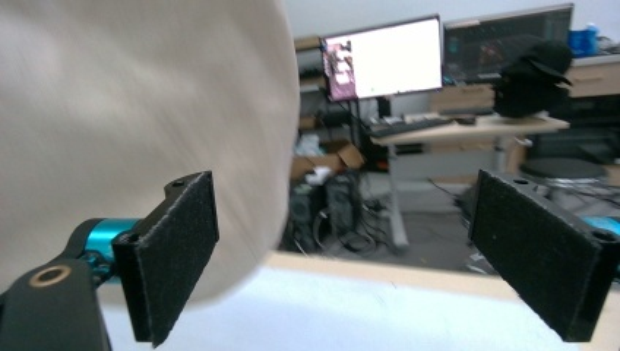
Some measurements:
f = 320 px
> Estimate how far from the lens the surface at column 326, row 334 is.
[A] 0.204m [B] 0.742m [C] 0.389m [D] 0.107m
C
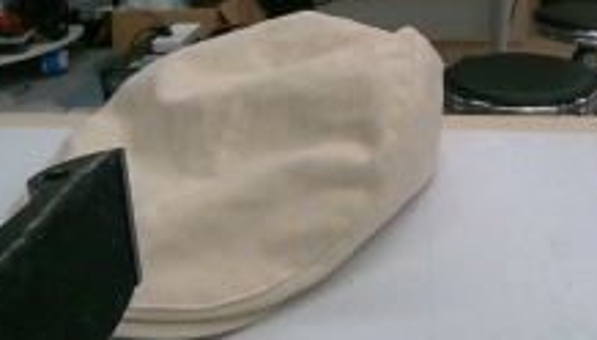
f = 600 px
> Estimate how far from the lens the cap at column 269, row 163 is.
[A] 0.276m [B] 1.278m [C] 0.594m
A
